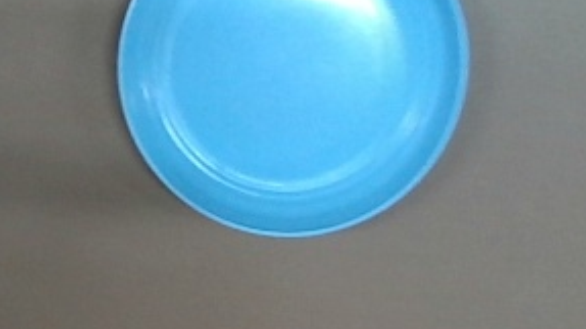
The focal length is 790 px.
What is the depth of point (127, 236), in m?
0.516
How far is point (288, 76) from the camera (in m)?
0.469
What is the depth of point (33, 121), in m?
0.500
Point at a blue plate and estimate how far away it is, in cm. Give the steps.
Location: (295, 58)
Edge pixels: (119, 64), (466, 64)
Apparent size = 466 − 119 = 347 px
Actual size ≈ 19.6 cm
Distance = focal length × actual size / apparent size = 790 × 19.6 / 347 = 44.6 cm
